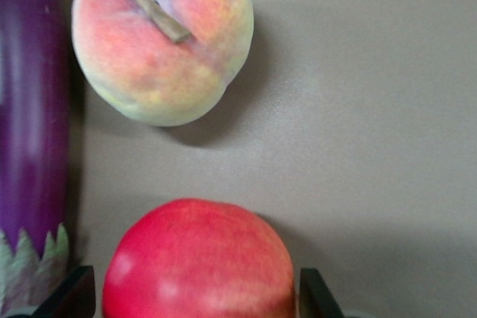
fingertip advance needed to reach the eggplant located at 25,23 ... 3 cm
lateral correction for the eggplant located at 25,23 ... Left
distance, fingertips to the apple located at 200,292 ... 5 cm
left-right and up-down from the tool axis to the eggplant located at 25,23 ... Left 9 cm / up 12 cm
